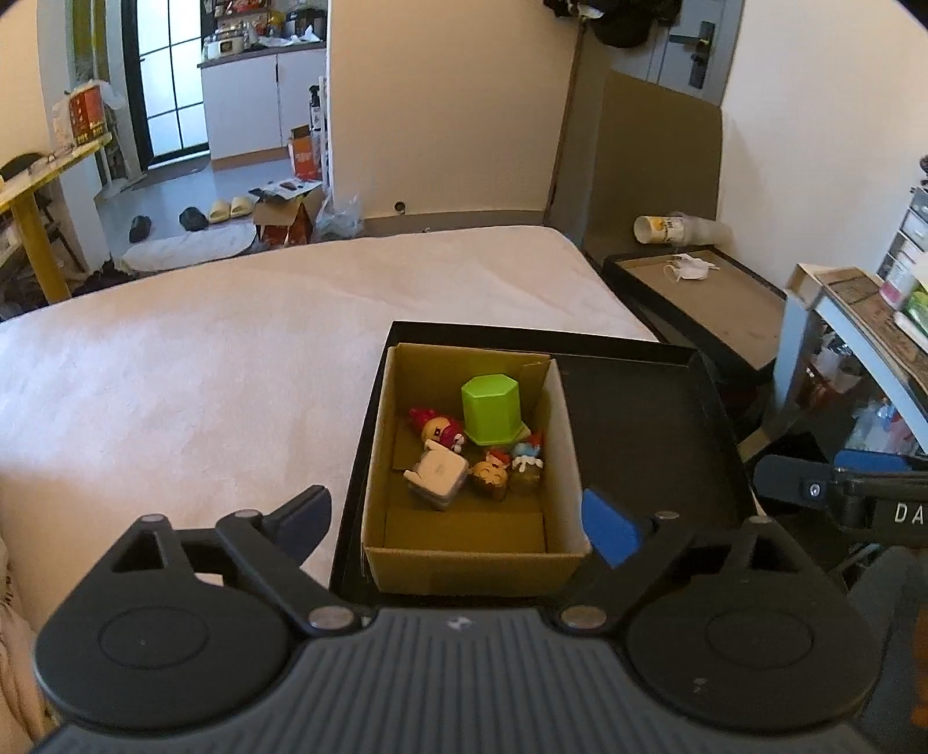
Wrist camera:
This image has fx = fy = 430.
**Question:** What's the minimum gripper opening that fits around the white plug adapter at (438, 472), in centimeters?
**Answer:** Approx. 4.0 centimeters

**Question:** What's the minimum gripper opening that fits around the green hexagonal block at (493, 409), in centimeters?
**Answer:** Approx. 5.2 centimeters

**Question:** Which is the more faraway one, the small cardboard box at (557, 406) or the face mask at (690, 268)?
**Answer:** The face mask

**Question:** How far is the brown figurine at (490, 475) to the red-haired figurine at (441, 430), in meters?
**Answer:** Approx. 0.061 meters

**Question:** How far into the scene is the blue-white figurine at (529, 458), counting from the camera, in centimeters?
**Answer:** Approx. 37.7 centimeters

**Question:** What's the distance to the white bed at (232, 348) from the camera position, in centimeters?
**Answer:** Approx. 50.5 centimeters

